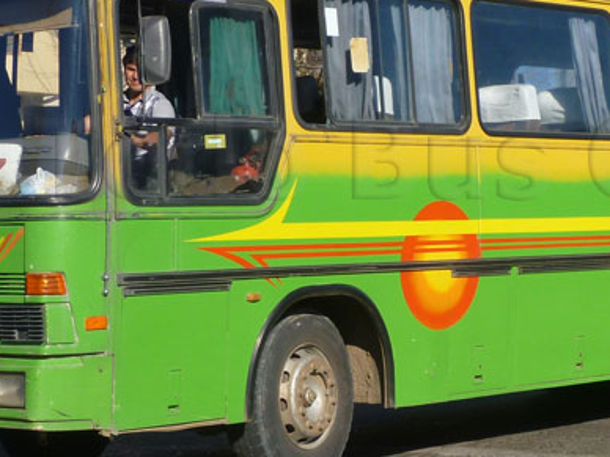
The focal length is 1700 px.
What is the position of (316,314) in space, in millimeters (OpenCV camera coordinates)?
(71, 513, 10136)

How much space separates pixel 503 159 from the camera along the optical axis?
11.2 meters

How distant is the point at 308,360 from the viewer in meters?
9.96

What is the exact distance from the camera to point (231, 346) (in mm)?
9411

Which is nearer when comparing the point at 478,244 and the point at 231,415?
the point at 231,415

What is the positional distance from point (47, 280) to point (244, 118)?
1580 mm

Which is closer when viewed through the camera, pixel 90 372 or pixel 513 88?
pixel 90 372

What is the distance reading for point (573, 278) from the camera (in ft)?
38.5

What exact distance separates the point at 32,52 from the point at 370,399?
3.02 metres

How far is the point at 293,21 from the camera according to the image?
9.89m

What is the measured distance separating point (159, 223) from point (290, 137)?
1087mm

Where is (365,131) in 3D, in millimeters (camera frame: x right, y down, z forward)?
(366, -589, 10267)

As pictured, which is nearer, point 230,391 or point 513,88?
point 230,391

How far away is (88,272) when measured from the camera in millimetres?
8726

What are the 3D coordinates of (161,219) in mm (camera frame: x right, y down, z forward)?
(-763, -51, 9082)

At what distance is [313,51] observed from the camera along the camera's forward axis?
32.8 feet

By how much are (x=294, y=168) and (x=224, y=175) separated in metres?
0.52

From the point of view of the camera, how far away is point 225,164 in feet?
31.0

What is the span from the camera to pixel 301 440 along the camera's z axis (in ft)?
32.6

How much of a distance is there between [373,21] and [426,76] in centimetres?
57

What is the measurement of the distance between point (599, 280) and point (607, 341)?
0.45 m
